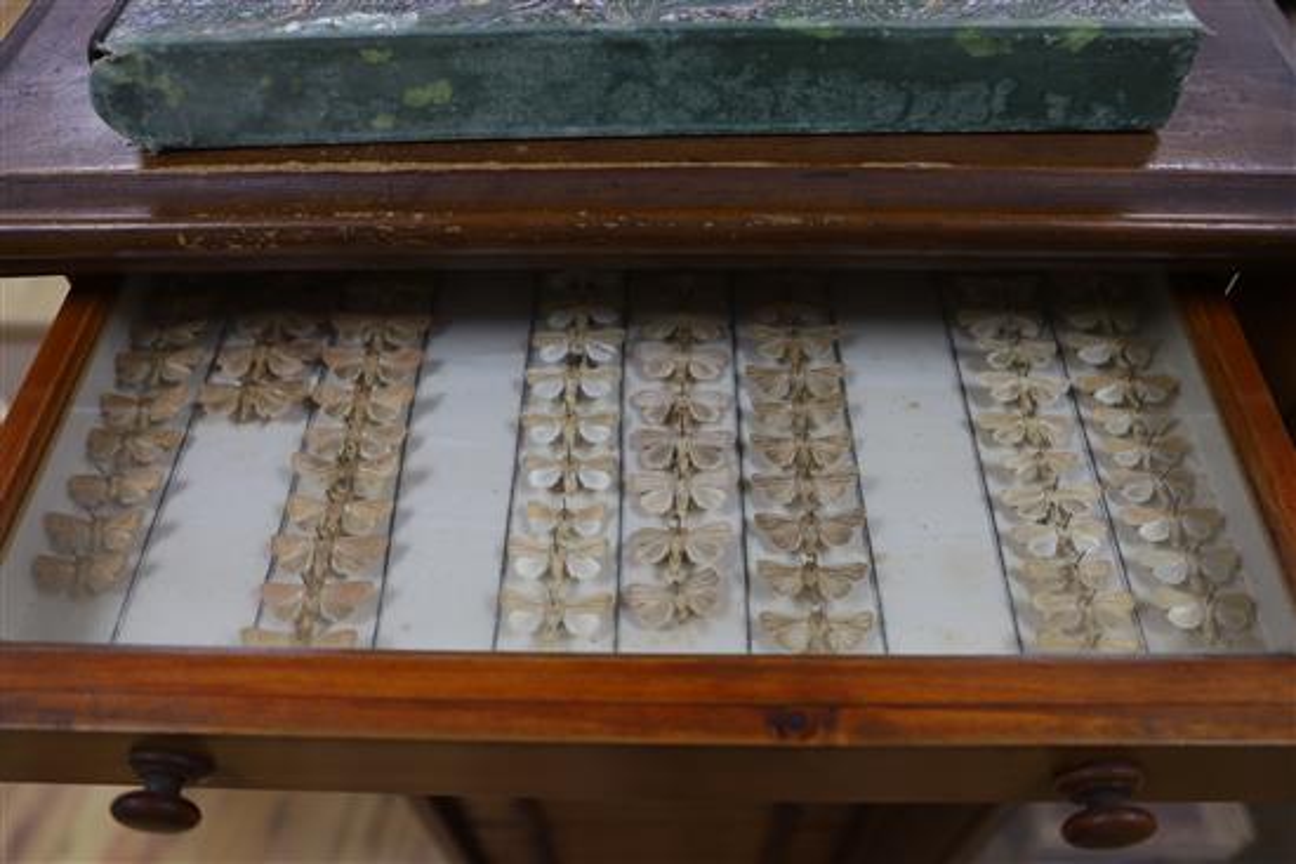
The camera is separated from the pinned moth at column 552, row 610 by 0.651 m.
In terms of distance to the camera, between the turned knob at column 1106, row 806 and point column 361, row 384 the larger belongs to point column 361, row 384.
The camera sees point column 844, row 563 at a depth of 0.665 m.
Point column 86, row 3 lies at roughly 0.791 m from the camera.
